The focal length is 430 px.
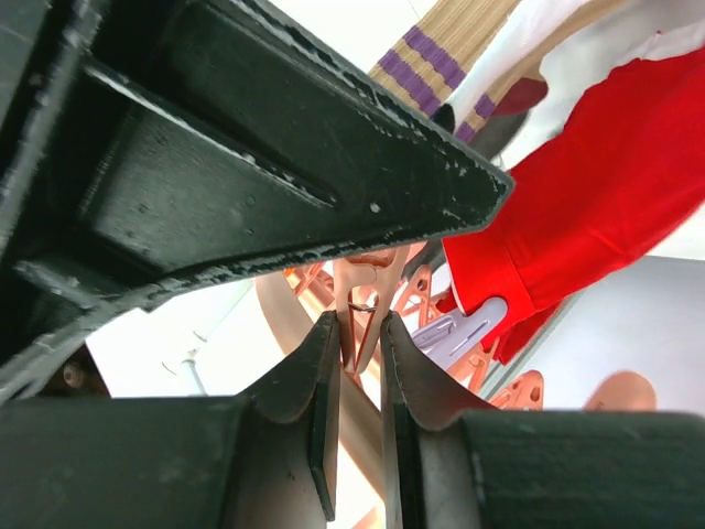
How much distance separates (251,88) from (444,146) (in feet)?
0.127

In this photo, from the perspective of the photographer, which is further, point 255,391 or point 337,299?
point 337,299

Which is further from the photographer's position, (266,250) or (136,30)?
(266,250)

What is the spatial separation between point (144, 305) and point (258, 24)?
2.34 inches

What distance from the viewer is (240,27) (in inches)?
3.05

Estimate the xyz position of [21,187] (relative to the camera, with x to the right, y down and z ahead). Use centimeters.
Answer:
(-5.6, -1.3, 7.1)

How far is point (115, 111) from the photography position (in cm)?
7.8

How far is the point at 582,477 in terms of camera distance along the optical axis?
0.098 ft

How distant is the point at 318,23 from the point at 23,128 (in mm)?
608

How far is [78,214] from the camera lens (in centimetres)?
8.4

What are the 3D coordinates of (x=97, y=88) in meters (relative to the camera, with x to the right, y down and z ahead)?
(-0.044, -0.030, 0.072)

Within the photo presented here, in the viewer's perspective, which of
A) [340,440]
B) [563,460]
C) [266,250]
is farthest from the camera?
[340,440]

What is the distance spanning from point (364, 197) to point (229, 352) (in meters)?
0.578

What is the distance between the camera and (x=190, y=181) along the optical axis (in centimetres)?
8.6

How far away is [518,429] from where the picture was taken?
32mm

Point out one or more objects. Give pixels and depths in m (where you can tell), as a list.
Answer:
- beige sock (441, 50)
- pinched clip (360, 303): 0.134 m
- lilac clip (468, 327): 0.239 m
- red sock (595, 187)

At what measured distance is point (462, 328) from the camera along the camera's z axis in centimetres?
23.8

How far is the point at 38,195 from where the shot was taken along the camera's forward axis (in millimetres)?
74
